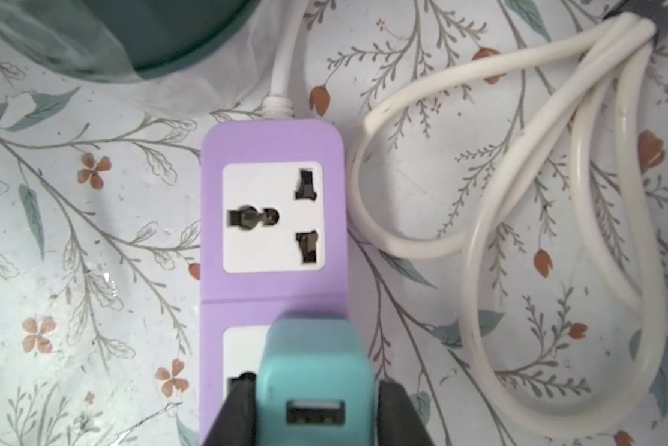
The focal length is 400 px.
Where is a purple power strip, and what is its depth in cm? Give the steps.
Location: (245, 299)
Opposite edges: (200, 277), (348, 279)
Size in pixels = √((348 - 200)² + (279 - 277)²) = 148 px
Physical size ≈ 4.8 cm
Depth = focal length × physical size / size in pixels = 400 × 4.8 / 148 = 13.0 cm
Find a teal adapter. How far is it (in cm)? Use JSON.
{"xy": [317, 376], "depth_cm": 8.6}
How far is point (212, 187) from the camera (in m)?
0.14
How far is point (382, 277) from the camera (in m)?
0.16
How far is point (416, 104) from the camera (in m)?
0.17
